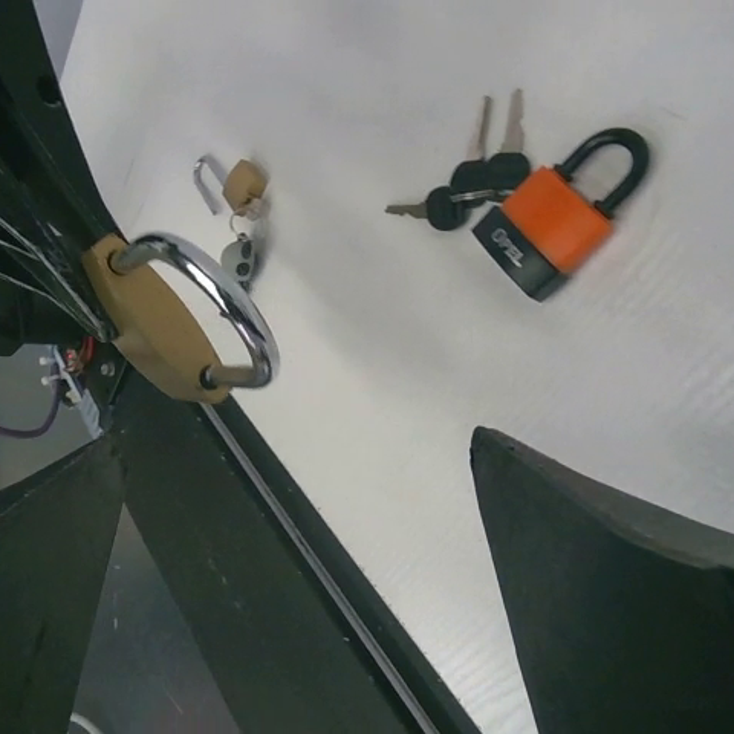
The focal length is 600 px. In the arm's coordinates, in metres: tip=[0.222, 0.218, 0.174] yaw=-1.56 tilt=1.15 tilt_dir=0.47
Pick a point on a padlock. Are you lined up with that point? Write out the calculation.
Padlock: pixel (543, 230)
Where the gripper would land if lowered vertically: (557, 431)
Error right in the image ≈ 0.007 m, after correcting for the viewing angle (in raw pixels, the point is left of the landing spot)
Error up in the image ≈ 0.085 m
Image right, in the arm's axes = (cos(yaw), sin(yaw)) = (cos(-1.56), sin(-1.56)) = (0.011, -1.000)
Image up, in the arm's axes = (-sin(yaw), cos(yaw)) = (1.000, 0.011)
Move = error right · image right + error up · image up = 0.007 · (0.011, -1.000) + 0.085 · (1.000, 0.011) = (0.085, -0.006) m
New position = tip + move = (0.222, 0.218) + (0.085, -0.006) = (0.307, 0.212) m
Distance to move = √(0.085² + (-0.006)²) = 0.085 m
Lined up (within 0.02 m)? 0.085 ≥ 0.02, so no
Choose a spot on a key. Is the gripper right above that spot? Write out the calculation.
Key: pixel (509, 167)
Where the gripper would land if lowered vertically: (557, 431)
Error right in the image ≈ -0.013 m
Error up in the image ≈ 0.122 m
Image right, in the arm's axes = (cos(yaw), sin(yaw)) = (cos(-1.56), sin(-1.56)) = (0.011, -1.000)
Image up, in the arm's axes = (-sin(yaw), cos(yaw)) = (1.000, 0.011)
Move = error right · image right + error up · image up = -0.013 · (0.011, -1.000) + 0.122 · (1.000, 0.011) = (0.122, 0.014) m
New position = tip + move = (0.222, 0.218) + (0.122, 0.014) = (0.344, 0.232) m
Distance to move = √(0.122² + 0.014²) = 0.123 m
Lined up (within 0.02 m)? 0.123 ≥ 0.02, so no
